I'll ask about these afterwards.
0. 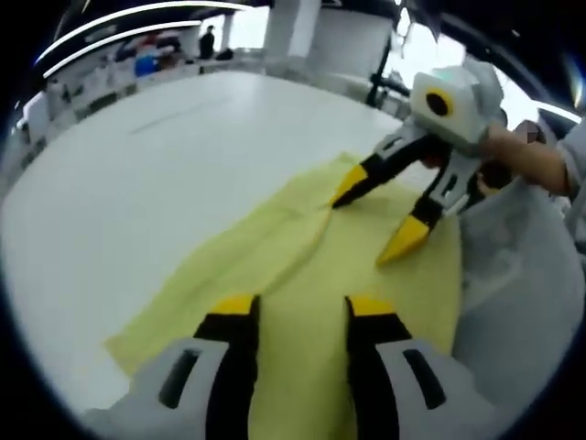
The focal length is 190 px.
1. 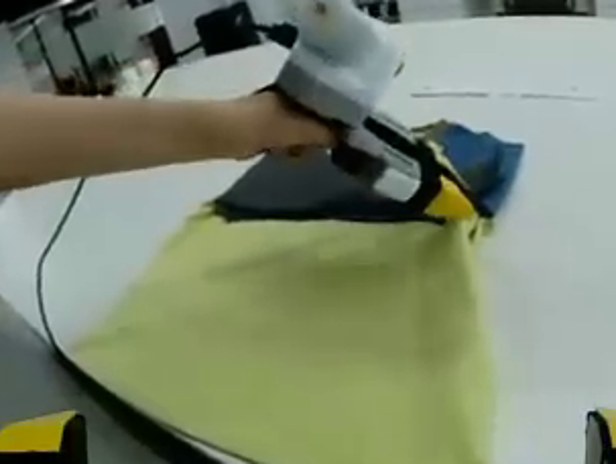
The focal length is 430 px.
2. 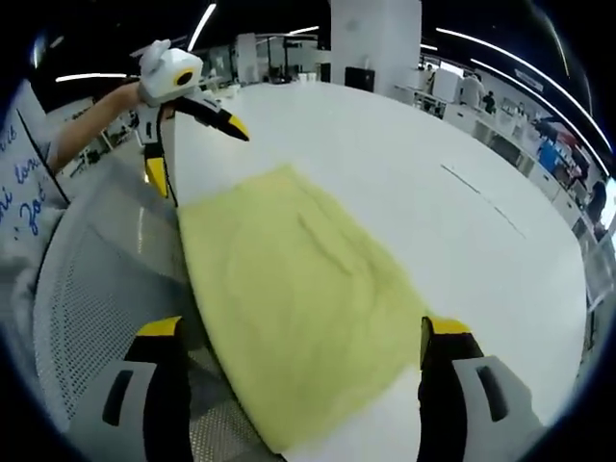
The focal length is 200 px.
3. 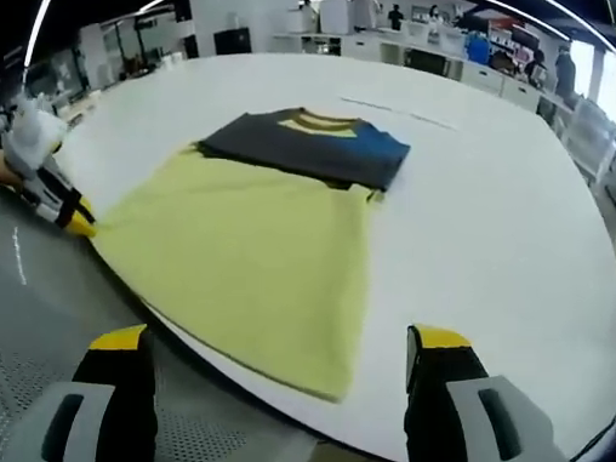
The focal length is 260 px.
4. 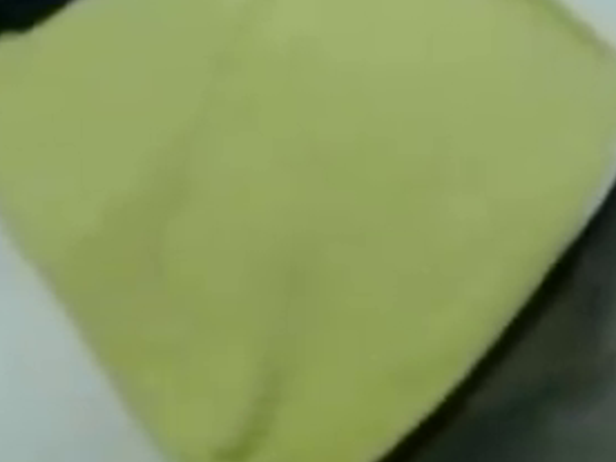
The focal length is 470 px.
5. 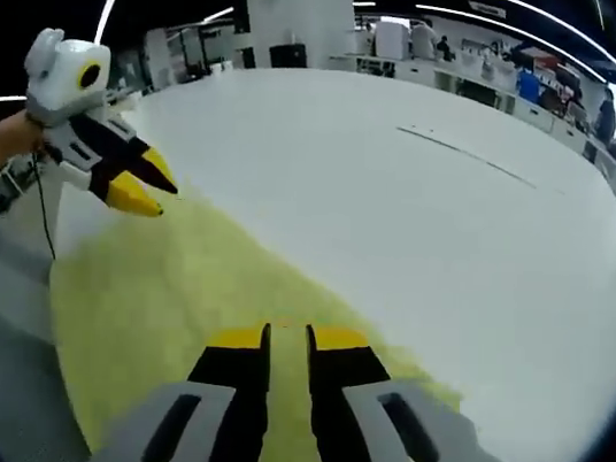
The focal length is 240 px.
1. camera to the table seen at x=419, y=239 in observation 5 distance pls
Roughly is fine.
Roughly 20 centimetres.
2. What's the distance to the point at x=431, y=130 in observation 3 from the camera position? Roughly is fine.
Roughly 45 centimetres from the viewpoint.
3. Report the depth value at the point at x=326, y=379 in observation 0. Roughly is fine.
Its depth is about 9 centimetres.
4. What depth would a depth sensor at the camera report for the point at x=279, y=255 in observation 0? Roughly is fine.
Somewhere near 15 centimetres.
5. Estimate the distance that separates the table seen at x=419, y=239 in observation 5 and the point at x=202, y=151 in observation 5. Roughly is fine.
Just about 35 centimetres.
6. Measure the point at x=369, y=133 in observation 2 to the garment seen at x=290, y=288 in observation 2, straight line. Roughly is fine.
That's roughly 50 centimetres.
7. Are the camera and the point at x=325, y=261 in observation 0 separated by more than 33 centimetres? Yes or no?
no
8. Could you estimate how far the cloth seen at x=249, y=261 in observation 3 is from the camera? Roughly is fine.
About 24 centimetres from the camera.
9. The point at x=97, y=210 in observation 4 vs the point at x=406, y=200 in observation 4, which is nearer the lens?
The point at x=97, y=210 in observation 4 is closest.
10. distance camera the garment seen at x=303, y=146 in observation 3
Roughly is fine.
The depth is 38 centimetres.
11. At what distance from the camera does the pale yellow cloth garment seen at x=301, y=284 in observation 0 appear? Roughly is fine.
Around 14 centimetres.
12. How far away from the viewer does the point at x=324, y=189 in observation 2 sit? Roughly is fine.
About 33 centimetres.
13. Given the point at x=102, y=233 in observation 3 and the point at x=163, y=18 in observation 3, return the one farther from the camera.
The farther one is the point at x=163, y=18 in observation 3.
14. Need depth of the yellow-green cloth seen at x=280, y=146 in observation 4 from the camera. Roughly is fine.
I'd estimate 17 centimetres.
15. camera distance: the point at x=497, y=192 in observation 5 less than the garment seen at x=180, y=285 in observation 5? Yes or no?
no
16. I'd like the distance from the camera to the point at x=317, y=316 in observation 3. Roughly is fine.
Maybe 20 centimetres.
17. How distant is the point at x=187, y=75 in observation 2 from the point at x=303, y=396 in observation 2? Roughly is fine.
My estimate is 37 centimetres.
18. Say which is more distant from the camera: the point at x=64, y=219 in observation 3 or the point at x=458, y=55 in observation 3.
The point at x=458, y=55 in observation 3 is further away.
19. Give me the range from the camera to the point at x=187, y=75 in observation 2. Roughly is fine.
Depth: 16 centimetres.
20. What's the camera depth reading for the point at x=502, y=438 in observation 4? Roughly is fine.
15 centimetres or so.
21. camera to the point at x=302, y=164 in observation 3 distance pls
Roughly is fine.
Looks like 35 centimetres.
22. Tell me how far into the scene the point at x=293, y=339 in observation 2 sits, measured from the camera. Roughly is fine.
The camera is 18 centimetres from the point at x=293, y=339 in observation 2.
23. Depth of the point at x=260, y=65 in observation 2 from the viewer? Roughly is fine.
I'd say 434 centimetres.
